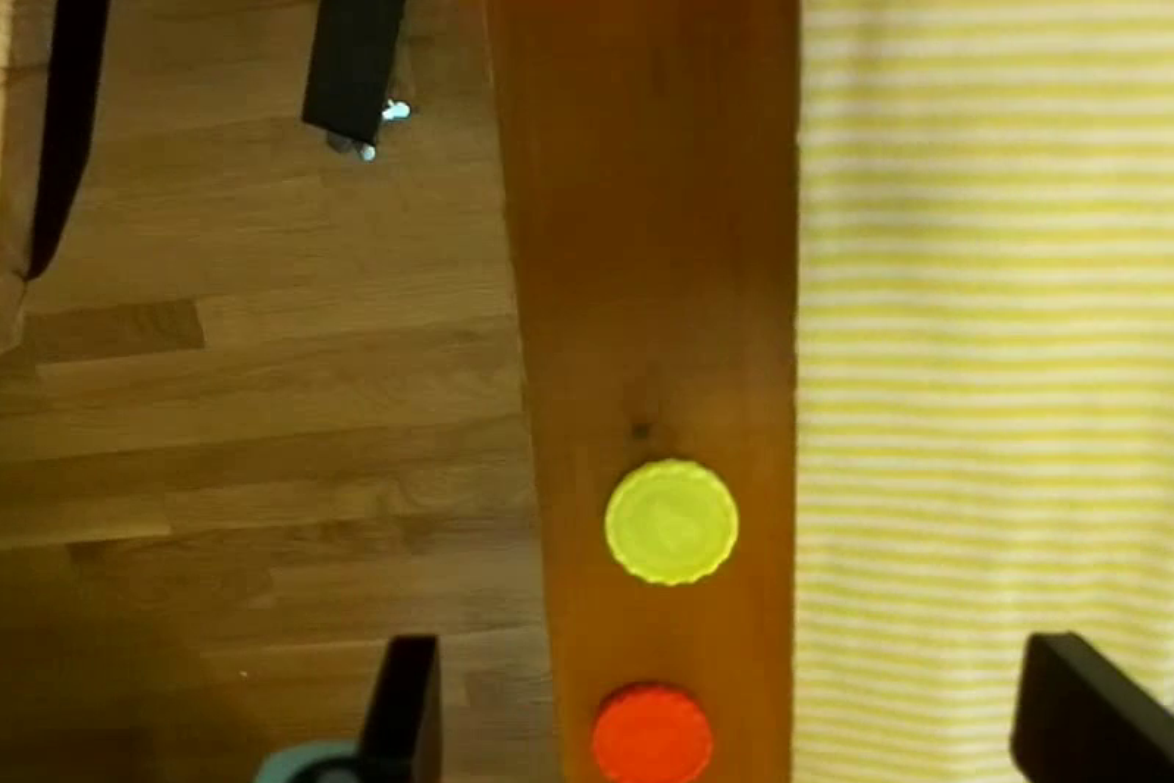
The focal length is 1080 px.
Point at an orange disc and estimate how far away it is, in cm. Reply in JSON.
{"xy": [653, 739], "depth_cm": 29.2}
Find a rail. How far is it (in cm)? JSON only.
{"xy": [653, 265], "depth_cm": 24.0}
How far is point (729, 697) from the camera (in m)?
0.292
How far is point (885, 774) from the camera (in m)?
0.420
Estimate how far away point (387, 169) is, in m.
1.090
